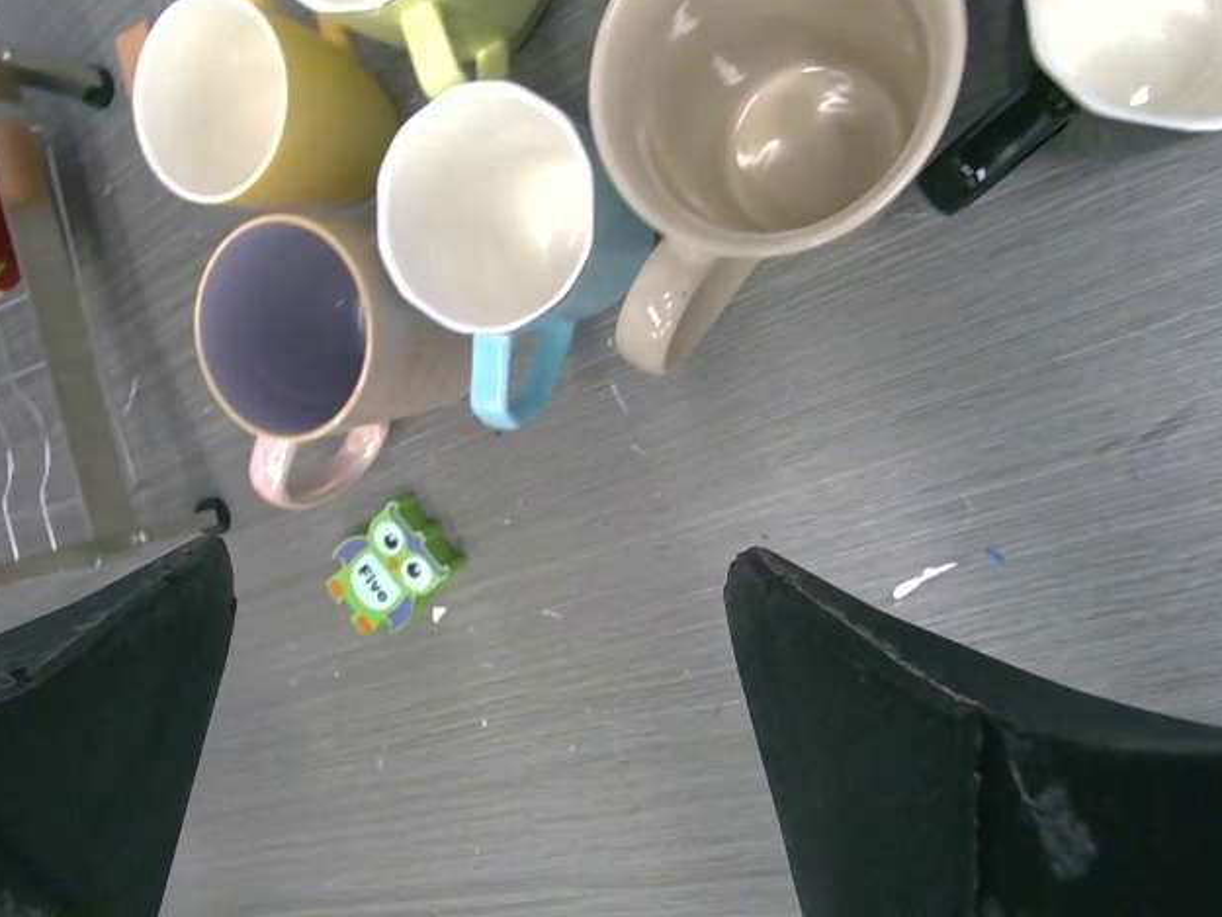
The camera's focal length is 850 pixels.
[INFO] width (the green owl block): 0.044 metres
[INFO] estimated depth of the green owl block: 0.435 metres
